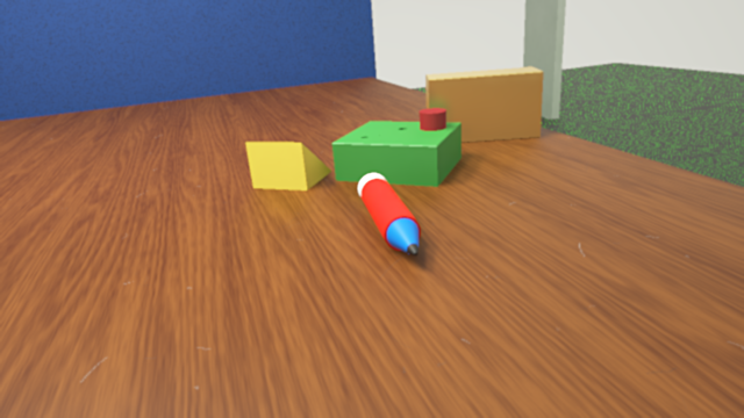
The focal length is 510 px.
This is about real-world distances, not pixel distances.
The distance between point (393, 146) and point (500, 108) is 0.129 m.
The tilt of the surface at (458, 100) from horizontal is 90 degrees.
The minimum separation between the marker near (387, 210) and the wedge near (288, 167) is 0.048 m.
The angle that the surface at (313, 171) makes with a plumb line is 0 degrees.
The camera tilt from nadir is 68 degrees.
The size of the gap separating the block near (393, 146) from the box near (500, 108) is 0.032 m.
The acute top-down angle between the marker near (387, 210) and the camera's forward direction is 10 degrees.
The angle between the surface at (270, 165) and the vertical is 0 degrees.
